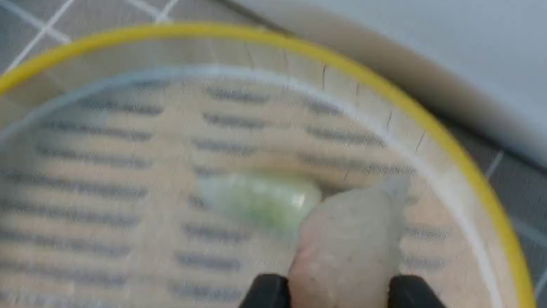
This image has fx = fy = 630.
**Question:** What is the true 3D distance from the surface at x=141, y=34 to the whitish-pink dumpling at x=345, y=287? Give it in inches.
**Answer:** About 8.3 in.

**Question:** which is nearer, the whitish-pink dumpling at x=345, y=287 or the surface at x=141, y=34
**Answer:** That would be the whitish-pink dumpling at x=345, y=287.

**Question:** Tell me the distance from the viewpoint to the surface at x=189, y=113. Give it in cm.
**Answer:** About 30.0 cm.

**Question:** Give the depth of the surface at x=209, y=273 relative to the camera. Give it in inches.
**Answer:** I'd estimate 10.8 in.

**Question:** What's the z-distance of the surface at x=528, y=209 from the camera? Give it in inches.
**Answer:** About 12.2 in from the camera.

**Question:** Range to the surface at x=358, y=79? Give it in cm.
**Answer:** Roughly 26.7 cm.

